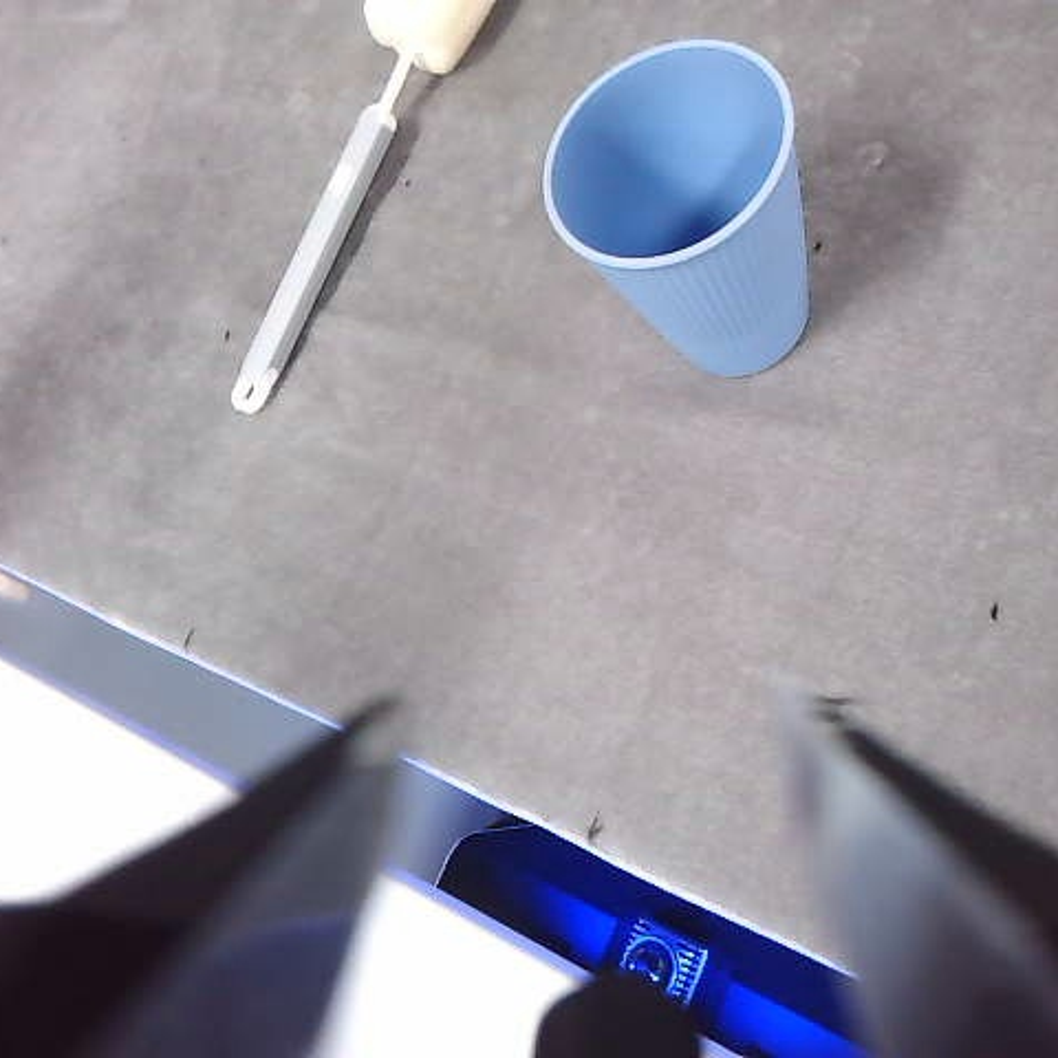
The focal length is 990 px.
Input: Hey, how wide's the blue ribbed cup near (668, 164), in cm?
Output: Probably around 7.8 cm.
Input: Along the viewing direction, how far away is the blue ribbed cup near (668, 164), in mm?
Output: Approximately 367 mm.
